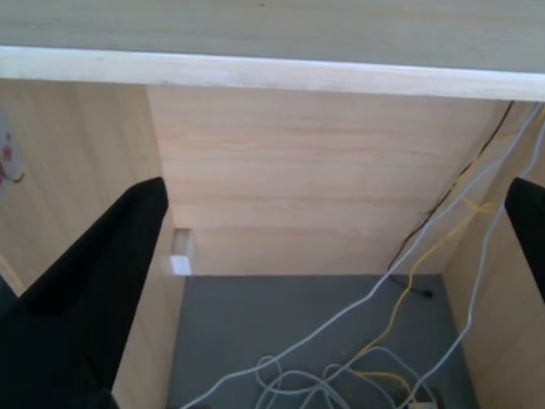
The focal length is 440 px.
Q: the depth at point 225,372, in centimetres? Roughly is fine.
A: 109 cm
Q: Quick one: depth of point 497,234, in centimetres? Roughly is fine.
A: 97 cm
Q: Camera-to-point 280,339 range, in centimetres? Roughly is fine.
A: 114 cm
Q: Who is nearer to the camera, point 153,18 or point 476,361?
A: point 153,18
Q: How much distance separates the camera from point 209,39, in centimetres? Roughly is fine.
A: 25 cm
